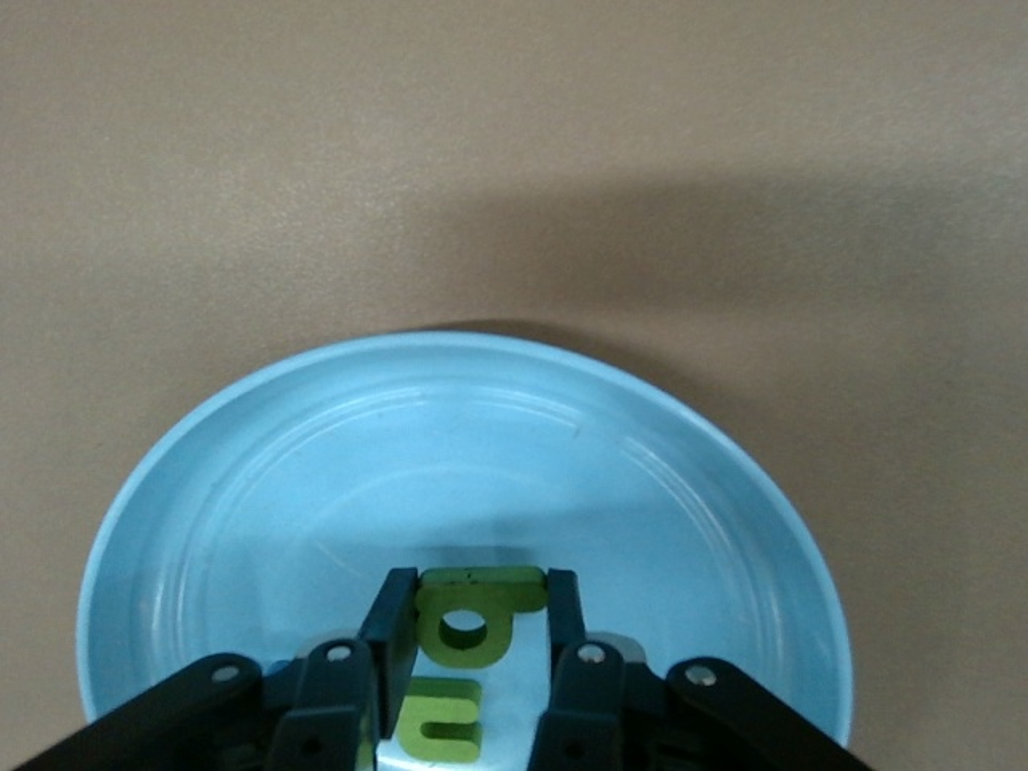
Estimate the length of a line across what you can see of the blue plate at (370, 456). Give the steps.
Physical size ~ 16.9 cm
Opposite edges: (107, 519), (813, 542)
Apparent size = sqrt((813 - 107)**2 + (542 - 519)**2) = 706 px
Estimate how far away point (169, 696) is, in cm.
10.2
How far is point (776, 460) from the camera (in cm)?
16.7
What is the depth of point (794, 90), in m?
0.146
